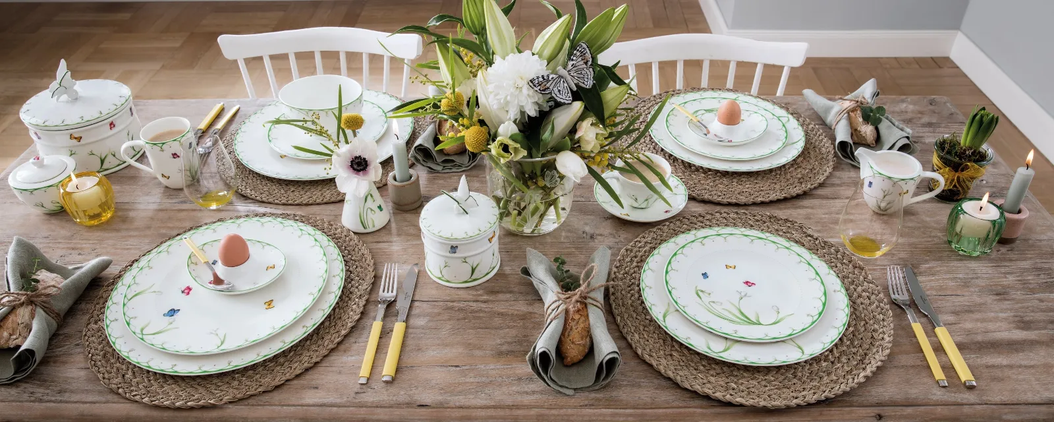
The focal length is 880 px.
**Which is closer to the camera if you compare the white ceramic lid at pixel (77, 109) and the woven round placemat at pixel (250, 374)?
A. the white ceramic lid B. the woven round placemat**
B. the woven round placemat

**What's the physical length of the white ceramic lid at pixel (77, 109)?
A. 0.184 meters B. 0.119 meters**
A. 0.184 meters

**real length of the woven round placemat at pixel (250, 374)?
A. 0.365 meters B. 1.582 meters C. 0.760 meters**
A. 0.365 meters

